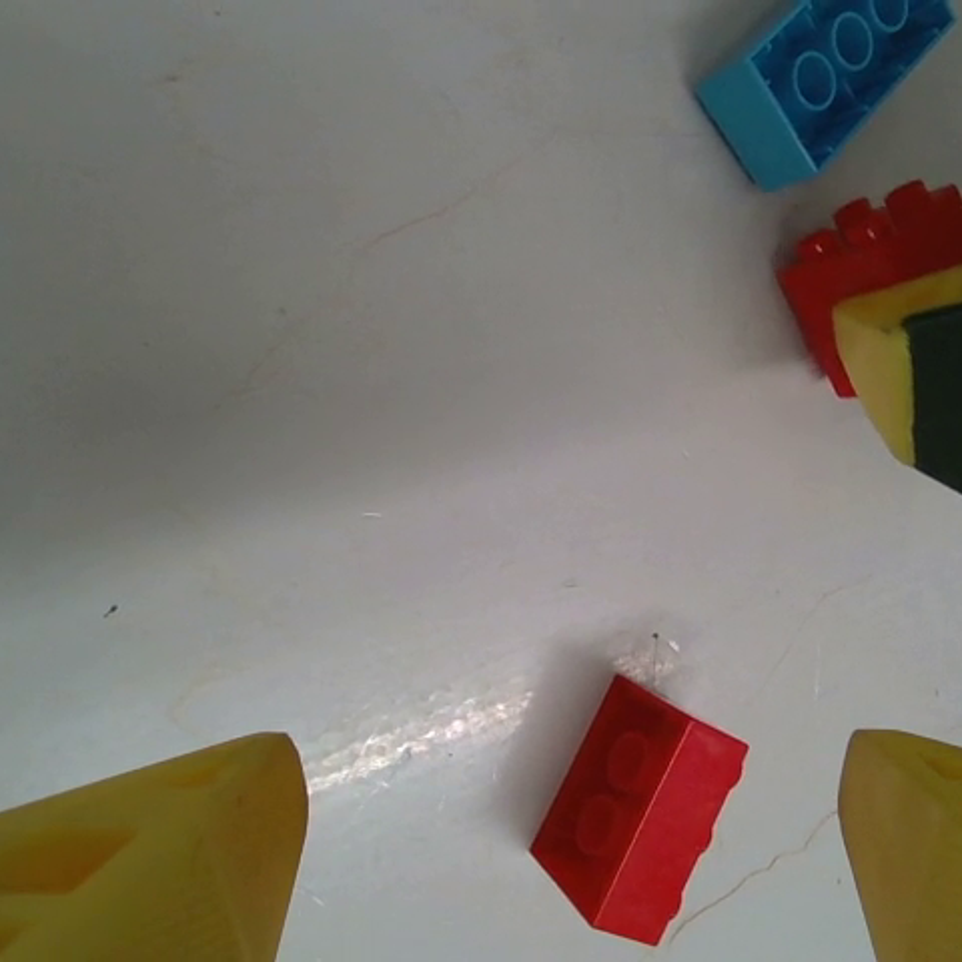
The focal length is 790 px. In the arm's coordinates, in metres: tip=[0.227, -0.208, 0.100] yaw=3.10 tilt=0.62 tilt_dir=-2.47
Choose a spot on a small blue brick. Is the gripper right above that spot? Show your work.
Small blue brick: at (808, 79)
Spot straight below the gripper: (383, 625)
Gap right in the image: about 0.099 m
Gap up in the image: about 0.122 m
Image right, in the arm's axes = (cos(yaw), sin(yaw)) = (cos(3.10), sin(3.10)) = (-0.999, 0.042)
Image up, in the arm's axes = (-sin(yaw), cos(yaw)) = (-0.042, -0.999)
Move = gap right * image right + gap up * image up = 0.099 * (-0.999, 0.042) + 0.122 * (-0.042, -0.999) = (-0.104, -0.118) m
Target = tip + move = (0.227, -0.208) + (-0.104, -0.118) = (0.123, -0.326) m
Length of the move = sqrt((-0.104)^2 + (-0.118)^2) = 0.157 m
Lined up (within 0.02 m)? 0.157 >= 0.02, so no
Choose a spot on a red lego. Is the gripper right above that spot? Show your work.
Red lego: at (626, 830)
Spot straight below the gripper: (383, 625)
Gap right in the image: about 0.044 m
Gap up in the image: about -0.045 m
Image right, in the arm's axes = (cos(yaw), sin(yaw)) = (cos(3.10), sin(3.10)) = (-0.999, 0.042)
Image up, in the arm's axes = (-sin(yaw), cos(yaw)) = (-0.042, -0.999)
Move = gap right * image right + gap up * image up = 0.044 * (-0.999, 0.042) + (-0.045) * (-0.042, -0.999) = (-0.042, 0.047) m
Target = tip + move = (0.227, -0.208) + (-0.042, 0.047) = (0.185, -0.161) m
Length of the move = sqrt((-0.042)^2 + 0.047^2) = 0.063 m
Lined up (within 0.02 m)? 0.063 >= 0.02, so no
